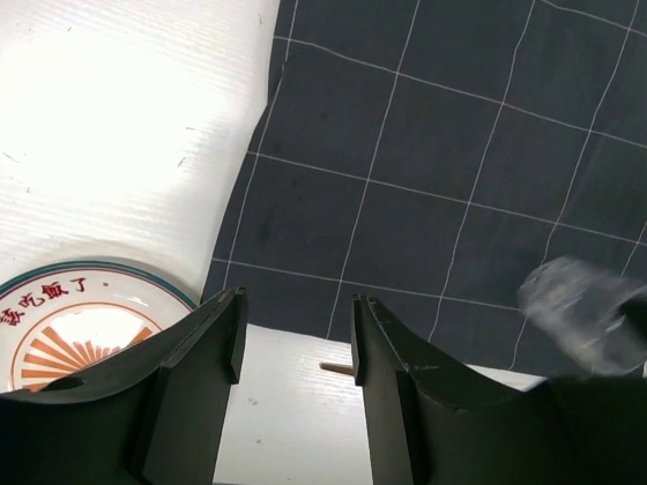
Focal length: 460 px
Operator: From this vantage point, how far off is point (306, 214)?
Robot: Roughly 0.371 m
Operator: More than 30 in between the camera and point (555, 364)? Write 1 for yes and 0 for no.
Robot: 0
